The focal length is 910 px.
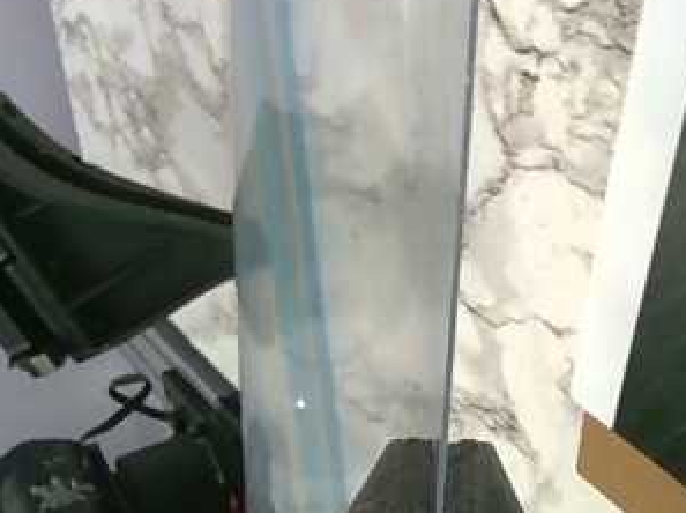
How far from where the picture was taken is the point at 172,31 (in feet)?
1.589

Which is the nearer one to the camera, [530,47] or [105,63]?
[530,47]

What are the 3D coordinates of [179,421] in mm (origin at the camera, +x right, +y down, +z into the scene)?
(-111, 115, 641)

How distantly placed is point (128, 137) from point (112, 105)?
28 mm

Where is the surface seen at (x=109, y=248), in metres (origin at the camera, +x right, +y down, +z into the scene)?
(-0.091, -0.002, 0.380)

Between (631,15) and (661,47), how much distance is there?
0.056 feet

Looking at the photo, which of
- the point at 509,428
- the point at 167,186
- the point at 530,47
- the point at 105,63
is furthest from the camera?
the point at 105,63

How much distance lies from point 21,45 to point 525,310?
0.592 metres

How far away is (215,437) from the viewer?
23.08 inches

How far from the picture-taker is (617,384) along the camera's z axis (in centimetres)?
22.8

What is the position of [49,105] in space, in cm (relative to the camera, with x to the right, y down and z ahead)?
(-22.8, -11.8, 77.4)

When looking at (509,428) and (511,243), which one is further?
(509,428)

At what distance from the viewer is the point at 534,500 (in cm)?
29.0

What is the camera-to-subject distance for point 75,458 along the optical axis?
557 millimetres

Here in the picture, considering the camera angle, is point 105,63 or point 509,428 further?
point 105,63

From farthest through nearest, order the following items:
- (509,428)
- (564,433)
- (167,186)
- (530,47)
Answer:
1. (167,186)
2. (509,428)
3. (564,433)
4. (530,47)

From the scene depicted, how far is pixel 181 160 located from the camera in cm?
52.8

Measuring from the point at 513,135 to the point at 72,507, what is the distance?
383 mm

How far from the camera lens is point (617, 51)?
0.211 metres

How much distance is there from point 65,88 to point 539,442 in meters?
0.598

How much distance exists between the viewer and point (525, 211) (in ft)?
0.845

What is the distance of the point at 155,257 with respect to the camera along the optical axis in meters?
0.385

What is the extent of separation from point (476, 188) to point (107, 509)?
1.176ft
